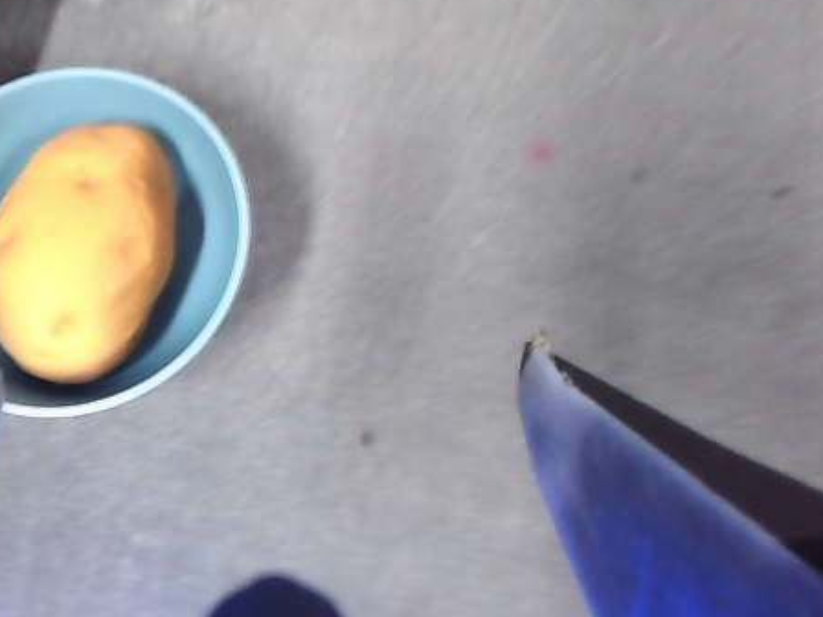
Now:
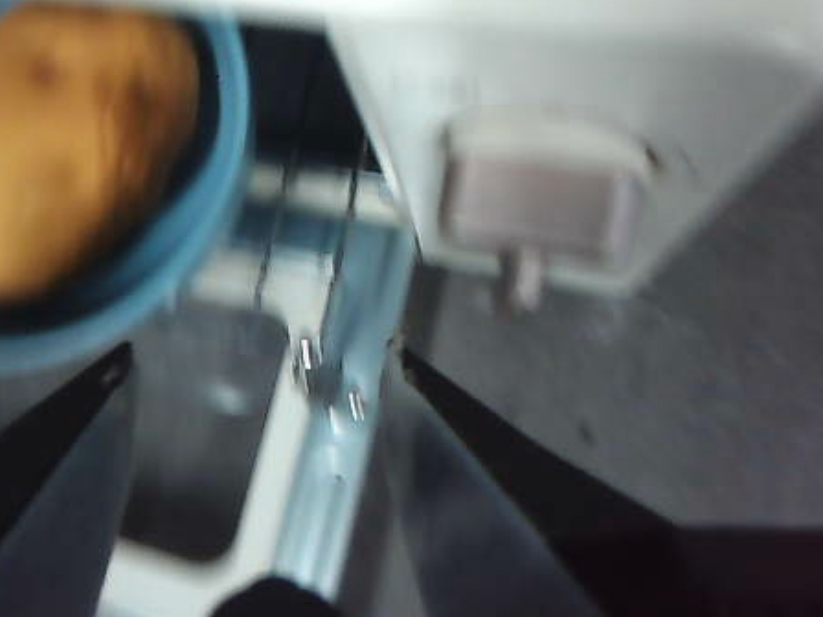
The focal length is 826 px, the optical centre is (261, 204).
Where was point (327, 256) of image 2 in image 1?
out of view
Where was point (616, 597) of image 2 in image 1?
on the gripper
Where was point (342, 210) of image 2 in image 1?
out of view
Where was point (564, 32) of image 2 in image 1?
out of view
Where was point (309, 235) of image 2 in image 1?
out of view
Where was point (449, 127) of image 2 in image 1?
out of view
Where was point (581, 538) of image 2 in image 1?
on the gripper
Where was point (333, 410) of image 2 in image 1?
out of view
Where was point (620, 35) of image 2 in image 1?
out of view
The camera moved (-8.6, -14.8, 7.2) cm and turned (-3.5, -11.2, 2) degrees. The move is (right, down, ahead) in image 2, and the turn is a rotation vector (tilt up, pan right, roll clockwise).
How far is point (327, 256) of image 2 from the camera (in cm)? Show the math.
In image 1: out of view, so can't triangulate
Depth: about 28.0 cm
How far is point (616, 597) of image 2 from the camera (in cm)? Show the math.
In image 1: it moves with the camera, so can't triangulate
Depth: about 6.6 cm
